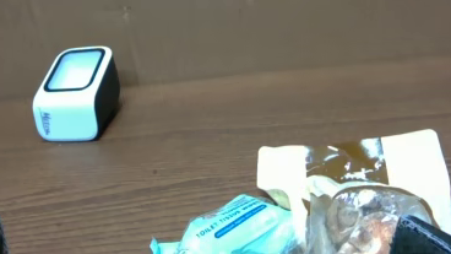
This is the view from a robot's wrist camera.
1. After exchanging the positions of the white barcode scanner and the packet at (244, 231), would the camera see the packet at (244, 231) as the more distant of the two?
yes
2. Moving straight at a fixed speed, which of the packet at (244, 231) or the white barcode scanner would take the camera more seconds to touch?
the white barcode scanner
3. Which way, left or right, should the white barcode scanner be pushed, as seen from the camera, to bring it to the middle of the picture?
right
4. A caption banner slides in from one edge of the photo. From which edge, bottom or top, must it come to cover the packet at (244, 231) before the white barcode scanner?
bottom
5. If this photo were rotated a quarter turn counterclockwise, would the white barcode scanner end up above or below the packet at (244, 231)?
below
6. If detections are sorted by top-left-origin y in descending order, which comes first, the white barcode scanner or the packet at (244, 231)?
the packet
